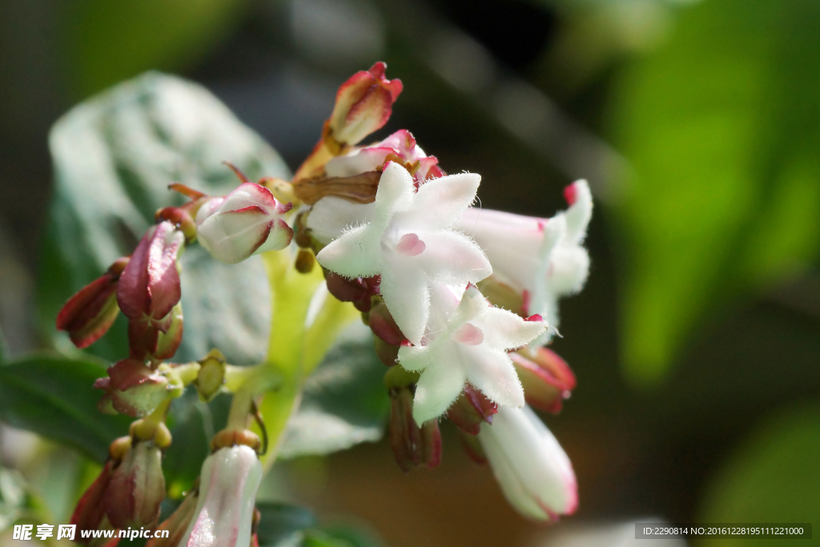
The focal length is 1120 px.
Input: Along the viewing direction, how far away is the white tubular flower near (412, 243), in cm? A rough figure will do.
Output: 9 centimeters
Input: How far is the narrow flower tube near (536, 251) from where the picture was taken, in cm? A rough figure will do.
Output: 11 centimeters
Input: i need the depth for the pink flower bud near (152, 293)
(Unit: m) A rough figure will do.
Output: 0.09 meters
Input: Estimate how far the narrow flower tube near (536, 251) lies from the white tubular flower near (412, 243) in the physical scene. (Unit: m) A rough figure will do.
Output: 0.02 meters
